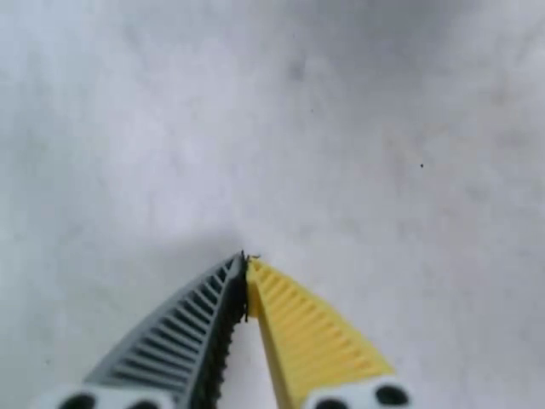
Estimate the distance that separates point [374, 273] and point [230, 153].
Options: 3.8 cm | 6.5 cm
6.5 cm
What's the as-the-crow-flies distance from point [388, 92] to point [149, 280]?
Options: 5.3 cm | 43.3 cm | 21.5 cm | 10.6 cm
10.6 cm
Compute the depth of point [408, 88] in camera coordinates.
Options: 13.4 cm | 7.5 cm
13.4 cm
